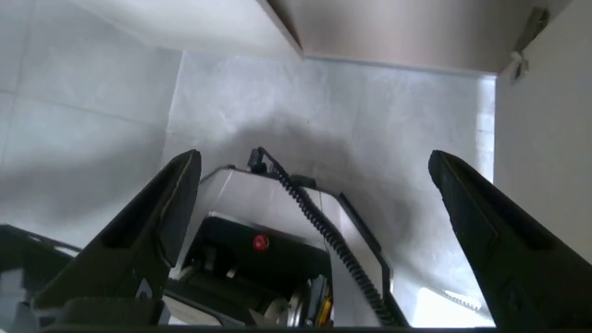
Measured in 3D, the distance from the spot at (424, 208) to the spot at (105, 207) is 79.6 cm.
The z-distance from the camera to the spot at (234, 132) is 84.3 cm.
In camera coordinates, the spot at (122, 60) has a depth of 73.1 cm.
